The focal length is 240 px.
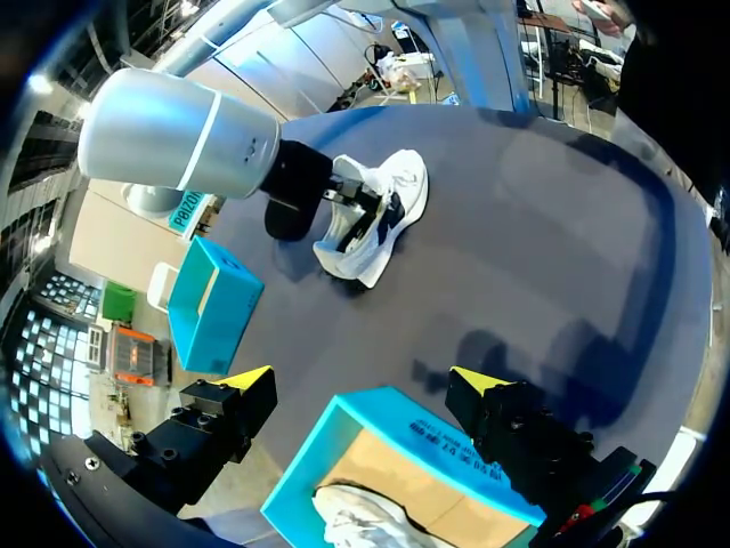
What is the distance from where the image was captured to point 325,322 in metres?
0.46

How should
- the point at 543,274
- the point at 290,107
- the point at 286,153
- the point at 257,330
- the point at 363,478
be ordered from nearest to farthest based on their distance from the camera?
1. the point at 286,153
2. the point at 543,274
3. the point at 363,478
4. the point at 257,330
5. the point at 290,107

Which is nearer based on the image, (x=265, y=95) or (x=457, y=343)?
(x=457, y=343)

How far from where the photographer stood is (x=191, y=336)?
2.036 feet

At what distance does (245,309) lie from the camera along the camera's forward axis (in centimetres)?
57.2

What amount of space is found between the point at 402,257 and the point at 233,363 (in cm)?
53.6

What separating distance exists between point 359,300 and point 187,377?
310.2cm

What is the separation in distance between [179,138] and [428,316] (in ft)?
1.25

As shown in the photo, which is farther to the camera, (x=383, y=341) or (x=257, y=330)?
(x=257, y=330)

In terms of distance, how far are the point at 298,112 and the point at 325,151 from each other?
1908 mm

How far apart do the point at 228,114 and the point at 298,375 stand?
45.7 centimetres

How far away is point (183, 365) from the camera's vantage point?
0.47 m

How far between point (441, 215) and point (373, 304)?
20.1 centimetres

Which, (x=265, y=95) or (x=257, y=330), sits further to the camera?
(x=265, y=95)

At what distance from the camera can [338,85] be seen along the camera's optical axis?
2.08 meters

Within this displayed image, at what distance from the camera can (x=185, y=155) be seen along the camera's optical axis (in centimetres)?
13.0

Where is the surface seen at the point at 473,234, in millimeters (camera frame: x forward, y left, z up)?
(365, -183, 74)

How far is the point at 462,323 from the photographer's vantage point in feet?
1.09

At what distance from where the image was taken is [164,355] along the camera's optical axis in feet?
8.93

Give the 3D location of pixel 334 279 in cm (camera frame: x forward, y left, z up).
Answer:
(48.1, 5.7, 0.1)

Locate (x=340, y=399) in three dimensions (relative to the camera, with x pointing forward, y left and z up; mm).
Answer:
(240, 25, -130)

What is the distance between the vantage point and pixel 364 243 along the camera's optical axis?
1.227 ft

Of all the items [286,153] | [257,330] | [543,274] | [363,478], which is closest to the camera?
[286,153]
